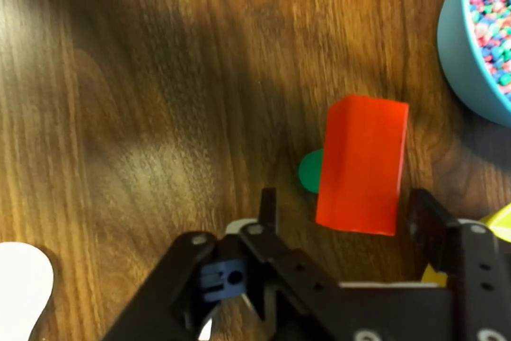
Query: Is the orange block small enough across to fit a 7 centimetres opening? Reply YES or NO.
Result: YES
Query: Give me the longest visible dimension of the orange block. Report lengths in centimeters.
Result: 6.0 centimetres
